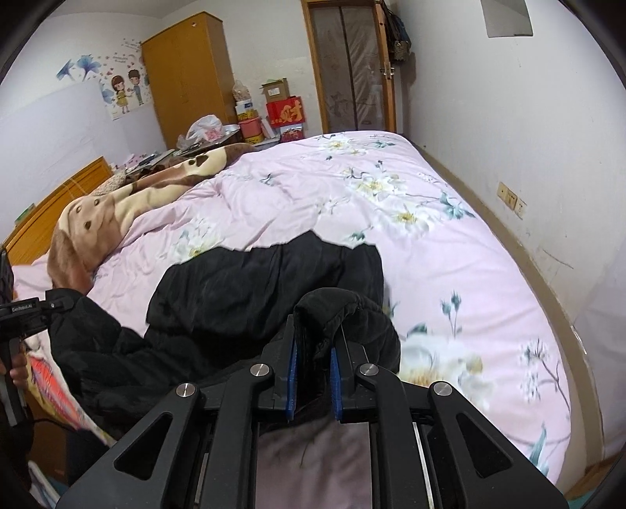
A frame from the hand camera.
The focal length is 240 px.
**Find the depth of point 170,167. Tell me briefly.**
The distance between the lens and point 170,167 is 41.3 inches.

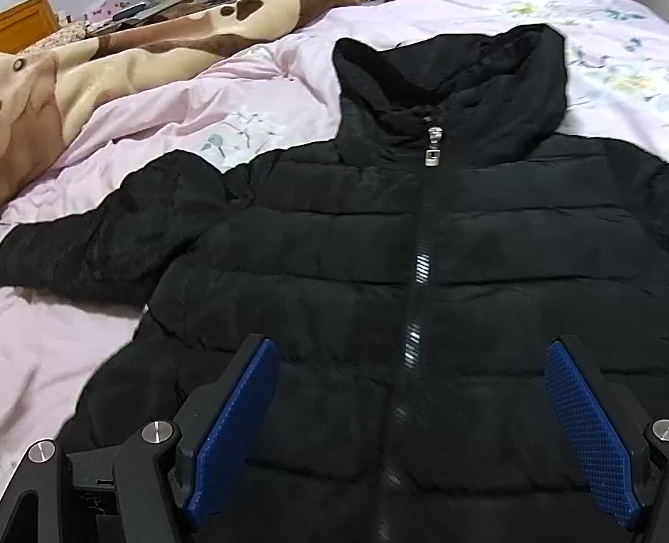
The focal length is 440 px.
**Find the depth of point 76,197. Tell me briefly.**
The distance between the lens and point 76,197 is 24.2 inches.

